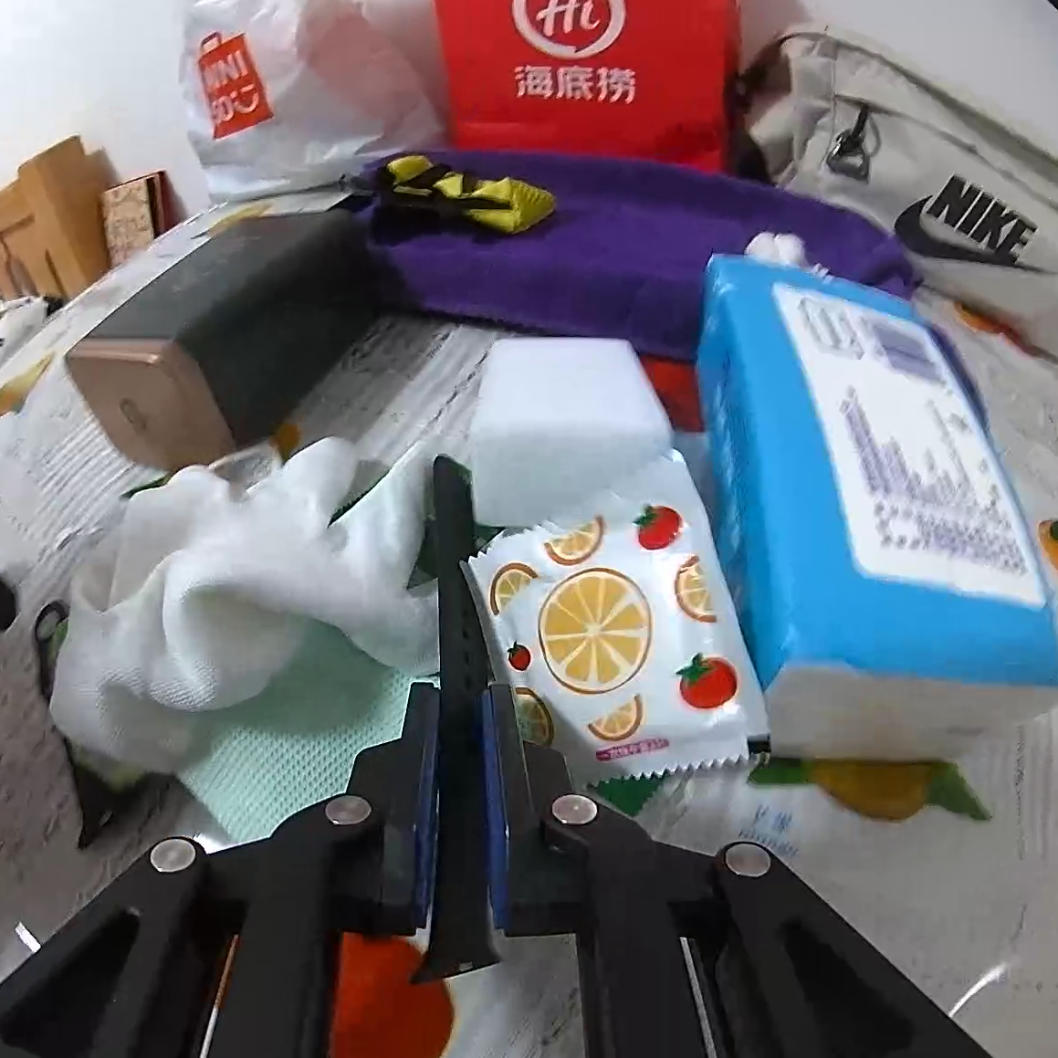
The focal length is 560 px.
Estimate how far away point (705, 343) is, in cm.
18.4
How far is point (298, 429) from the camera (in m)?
0.217
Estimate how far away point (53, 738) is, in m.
0.142
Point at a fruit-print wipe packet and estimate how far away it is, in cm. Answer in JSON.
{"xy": [614, 638], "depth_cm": 11.2}
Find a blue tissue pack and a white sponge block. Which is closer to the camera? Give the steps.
Blue tissue pack: pixel (873, 535), depth ≈ 9.2 cm
White sponge block: pixel (569, 415), depth ≈ 13.2 cm
Depths: 9.2 < 13.2
Closer to the camera: blue tissue pack
